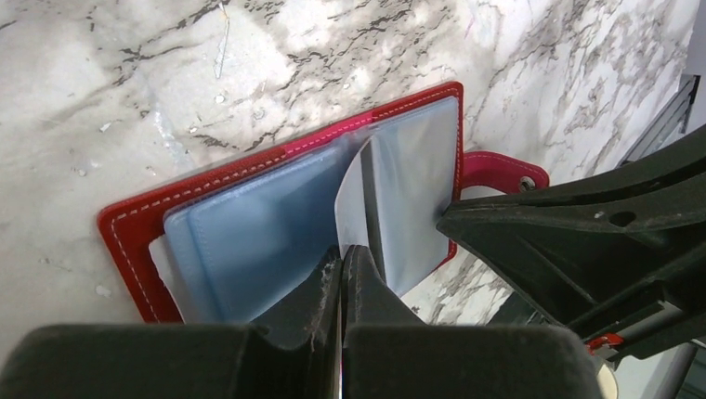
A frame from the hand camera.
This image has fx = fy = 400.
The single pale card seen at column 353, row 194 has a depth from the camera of 166 millimeters.
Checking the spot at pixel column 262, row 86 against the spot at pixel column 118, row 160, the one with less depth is the spot at pixel column 118, row 160.
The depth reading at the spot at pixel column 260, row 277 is 145 millimeters.
